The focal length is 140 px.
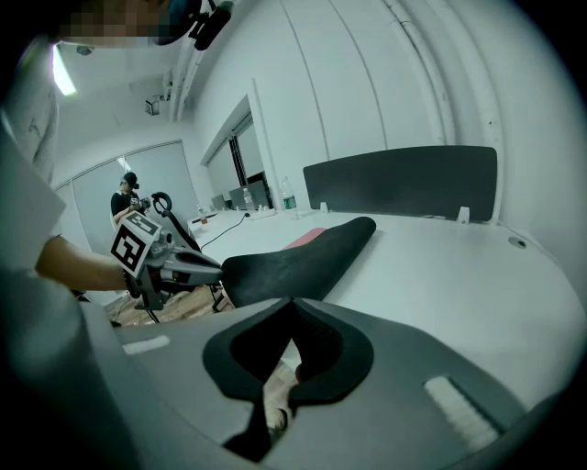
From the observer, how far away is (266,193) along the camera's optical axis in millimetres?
1070

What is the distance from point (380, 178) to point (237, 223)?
0.909 m

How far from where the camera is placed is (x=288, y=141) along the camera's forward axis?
819mm

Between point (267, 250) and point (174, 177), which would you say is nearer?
point (267, 250)

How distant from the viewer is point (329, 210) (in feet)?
2.327

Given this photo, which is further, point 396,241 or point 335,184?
point 335,184

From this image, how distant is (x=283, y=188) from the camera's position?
0.680 meters

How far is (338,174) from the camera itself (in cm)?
58.1

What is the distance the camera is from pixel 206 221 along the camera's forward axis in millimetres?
1350

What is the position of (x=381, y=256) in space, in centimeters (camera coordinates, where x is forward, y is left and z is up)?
(30.2, -21.1, -6.0)

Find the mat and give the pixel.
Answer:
(303, 257)

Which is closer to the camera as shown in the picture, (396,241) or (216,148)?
(396,241)

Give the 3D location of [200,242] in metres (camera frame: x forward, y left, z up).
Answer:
(0.753, 0.571, -0.067)

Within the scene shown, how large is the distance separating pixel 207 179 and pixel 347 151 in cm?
279.5

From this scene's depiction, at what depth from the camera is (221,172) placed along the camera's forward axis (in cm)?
201.5

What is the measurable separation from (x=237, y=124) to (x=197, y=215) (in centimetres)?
194.0

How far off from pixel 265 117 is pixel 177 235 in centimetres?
244.8

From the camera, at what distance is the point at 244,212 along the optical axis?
1.361 m
